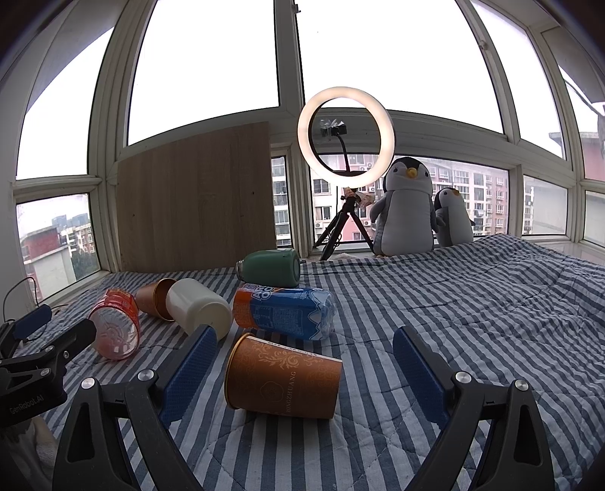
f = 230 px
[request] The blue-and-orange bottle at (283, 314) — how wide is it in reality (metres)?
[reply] Roughly 0.057 m.
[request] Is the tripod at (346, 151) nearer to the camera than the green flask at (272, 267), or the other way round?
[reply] The green flask, I think.
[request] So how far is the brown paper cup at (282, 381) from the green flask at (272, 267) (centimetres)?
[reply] Around 29.9 cm.
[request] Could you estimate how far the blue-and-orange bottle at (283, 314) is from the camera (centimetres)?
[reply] 27.0 cm or so.
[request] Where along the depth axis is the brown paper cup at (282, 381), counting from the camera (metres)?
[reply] Maybe 0.157 m.
